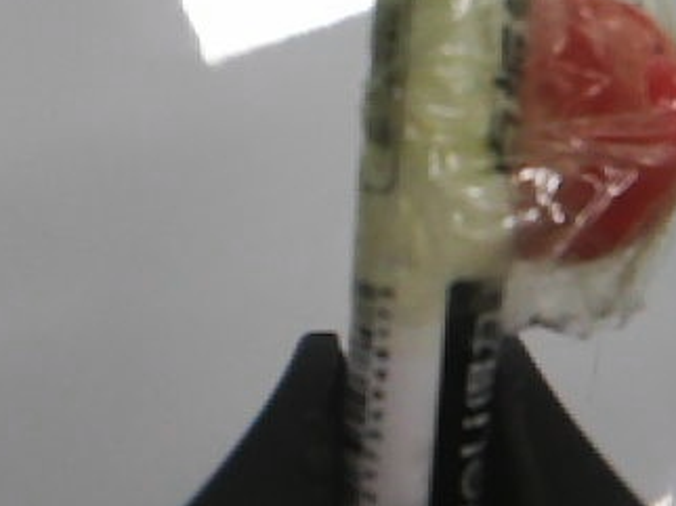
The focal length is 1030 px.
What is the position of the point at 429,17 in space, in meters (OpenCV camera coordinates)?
(0.008, -0.021, 0.089)

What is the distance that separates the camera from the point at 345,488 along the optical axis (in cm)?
9.4

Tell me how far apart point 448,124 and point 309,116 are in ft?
0.672

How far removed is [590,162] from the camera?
0.097 meters

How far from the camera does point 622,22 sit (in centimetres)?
10.0

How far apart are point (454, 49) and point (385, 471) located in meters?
0.038

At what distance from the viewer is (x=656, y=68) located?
100 mm

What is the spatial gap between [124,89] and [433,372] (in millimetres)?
217

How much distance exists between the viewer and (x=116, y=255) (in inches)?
11.31

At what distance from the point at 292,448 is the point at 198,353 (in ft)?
0.651

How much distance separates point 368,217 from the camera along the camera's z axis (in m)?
0.095

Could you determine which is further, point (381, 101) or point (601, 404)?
point (601, 404)

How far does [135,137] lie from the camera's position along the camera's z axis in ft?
0.954

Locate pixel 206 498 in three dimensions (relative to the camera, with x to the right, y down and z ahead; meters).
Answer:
(-0.010, 0.018, 0.081)

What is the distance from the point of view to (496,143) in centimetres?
9.2

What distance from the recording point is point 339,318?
287 mm

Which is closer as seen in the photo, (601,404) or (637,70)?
(637,70)

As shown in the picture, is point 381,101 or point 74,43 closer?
point 381,101

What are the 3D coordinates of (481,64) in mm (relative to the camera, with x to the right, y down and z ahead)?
(13, -17, 90)

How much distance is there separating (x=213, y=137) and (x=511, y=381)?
0.203 m
